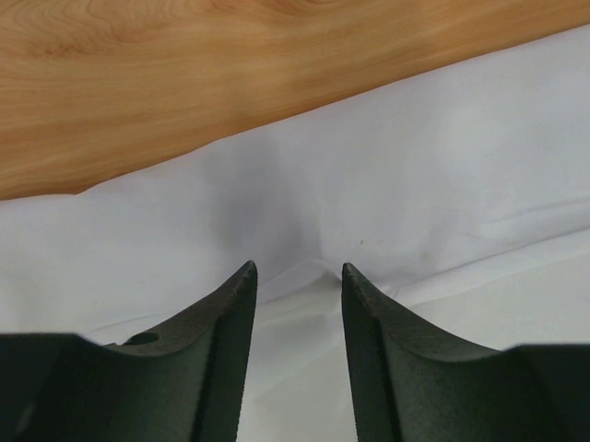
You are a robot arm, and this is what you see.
point [136, 40] distance to camera	6 inches
point [476, 110] distance to camera	7 inches
point [229, 415] distance to camera	4 inches
point [168, 273] distance to camera	7 inches
